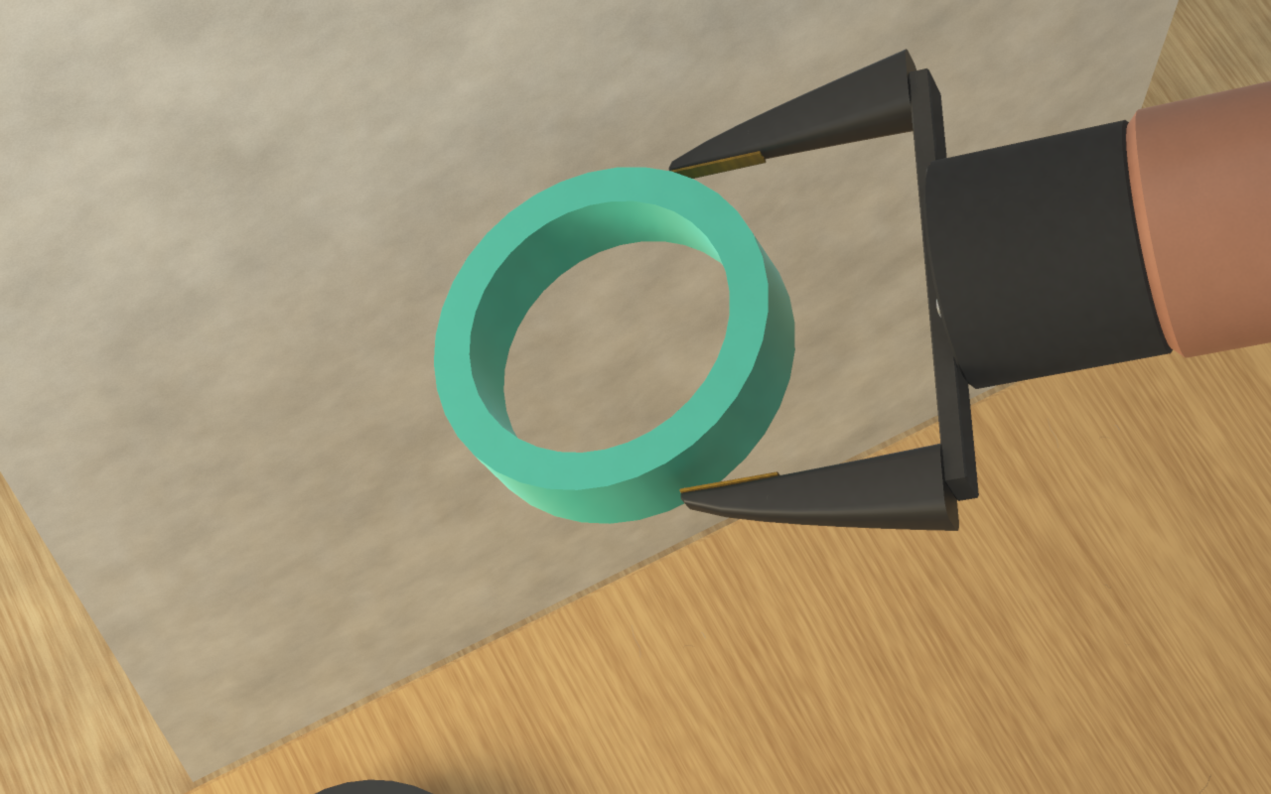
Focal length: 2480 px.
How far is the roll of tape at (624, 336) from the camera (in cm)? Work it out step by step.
Physical span: about 9.6 cm
Edges: (490, 471), (742, 219)
Apparent span = sqrt((742 - 490)^2 + (471 - 219)^2) = 356 px
Depth = focal length * physical span / apparent span = 2480 * 9.6 / 356 = 66.9 cm
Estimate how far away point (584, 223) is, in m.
0.698
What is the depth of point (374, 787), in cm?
93.8
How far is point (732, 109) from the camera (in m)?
1.207
